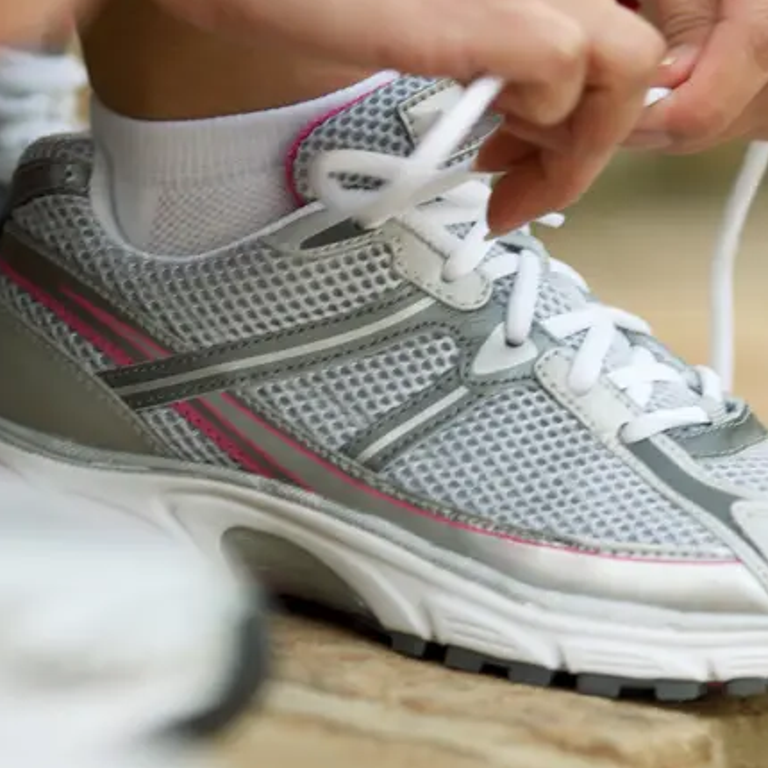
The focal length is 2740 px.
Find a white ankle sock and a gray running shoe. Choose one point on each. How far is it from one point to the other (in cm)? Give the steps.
White ankle sock: at (206, 170), depth: about 67.4 cm
Gray running shoe: at (445, 429), depth: about 66.4 cm
Offset in the image plane: about 8.7 cm
Depth offset = 67.4 - 66.4 = 1.0 cm
Distance = sqrt(offset in the image plane^2 + depth offset^2) = sqrt(8.7^2 + 1.0^2) = 8.8 cm
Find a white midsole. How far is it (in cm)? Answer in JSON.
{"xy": [467, 590], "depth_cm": 65.6}
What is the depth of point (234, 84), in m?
0.671
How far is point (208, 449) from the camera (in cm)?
68.0
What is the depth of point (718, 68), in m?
0.669
